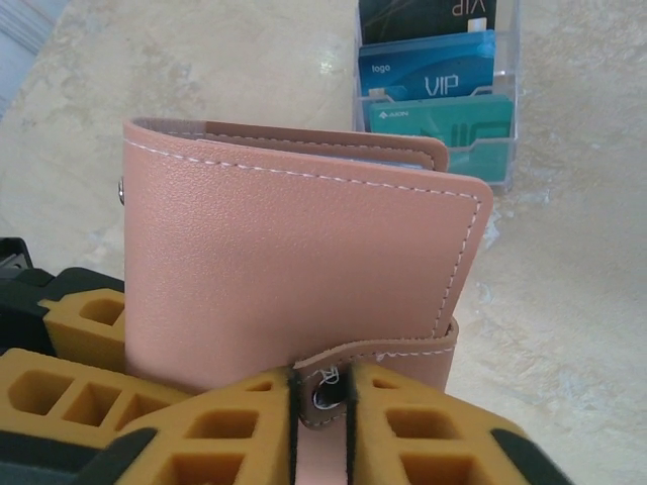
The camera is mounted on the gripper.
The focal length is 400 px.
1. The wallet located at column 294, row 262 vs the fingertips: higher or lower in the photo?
higher
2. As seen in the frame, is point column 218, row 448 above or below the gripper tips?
below
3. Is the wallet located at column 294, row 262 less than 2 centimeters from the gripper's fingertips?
no
